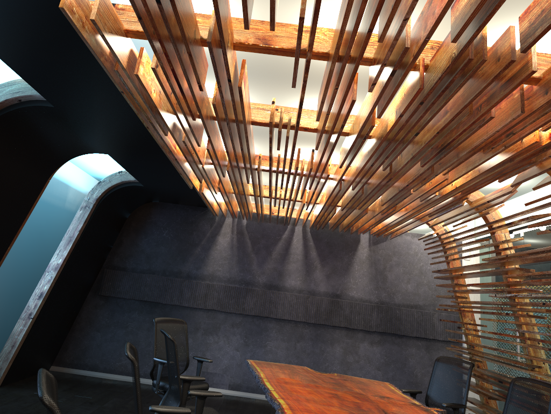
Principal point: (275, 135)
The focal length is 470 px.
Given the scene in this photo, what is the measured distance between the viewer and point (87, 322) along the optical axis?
8262 mm

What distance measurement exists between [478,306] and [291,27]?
4.65 meters

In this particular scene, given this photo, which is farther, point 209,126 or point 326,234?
point 326,234

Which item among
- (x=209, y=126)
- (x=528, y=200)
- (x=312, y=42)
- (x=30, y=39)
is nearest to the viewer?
(x=312, y=42)

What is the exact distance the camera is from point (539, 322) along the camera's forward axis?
6491mm

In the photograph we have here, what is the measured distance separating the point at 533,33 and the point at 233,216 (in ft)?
23.6

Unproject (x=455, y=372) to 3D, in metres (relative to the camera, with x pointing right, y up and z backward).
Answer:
(2.06, -2.70, -5.40)

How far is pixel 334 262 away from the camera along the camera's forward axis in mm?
8647

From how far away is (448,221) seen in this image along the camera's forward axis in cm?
634

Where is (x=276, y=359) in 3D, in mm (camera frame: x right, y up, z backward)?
(14, -3829, -8111)

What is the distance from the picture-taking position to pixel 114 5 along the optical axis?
9.85ft

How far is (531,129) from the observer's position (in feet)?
10.5

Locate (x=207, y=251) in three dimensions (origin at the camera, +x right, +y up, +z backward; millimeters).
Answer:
(-1241, -2117, -8675)

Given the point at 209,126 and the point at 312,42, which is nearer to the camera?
the point at 312,42

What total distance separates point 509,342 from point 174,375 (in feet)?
11.9

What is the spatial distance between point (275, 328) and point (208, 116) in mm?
5576

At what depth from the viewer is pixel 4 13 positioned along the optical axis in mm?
2832

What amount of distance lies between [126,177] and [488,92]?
584 cm

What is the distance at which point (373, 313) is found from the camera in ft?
27.4

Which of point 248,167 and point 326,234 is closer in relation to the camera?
point 248,167

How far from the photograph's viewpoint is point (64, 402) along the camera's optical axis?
618cm

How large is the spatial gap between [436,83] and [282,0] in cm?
120

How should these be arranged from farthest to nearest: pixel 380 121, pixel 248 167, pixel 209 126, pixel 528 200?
pixel 528 200 → pixel 248 167 → pixel 209 126 → pixel 380 121
